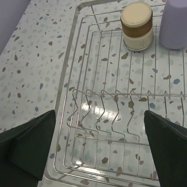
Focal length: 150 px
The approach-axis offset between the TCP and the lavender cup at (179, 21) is 213 millimetres.
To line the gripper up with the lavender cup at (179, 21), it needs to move 152 millimetres to the right.
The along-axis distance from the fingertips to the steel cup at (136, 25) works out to 233 millimetres.
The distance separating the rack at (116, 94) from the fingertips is 243 millimetres.
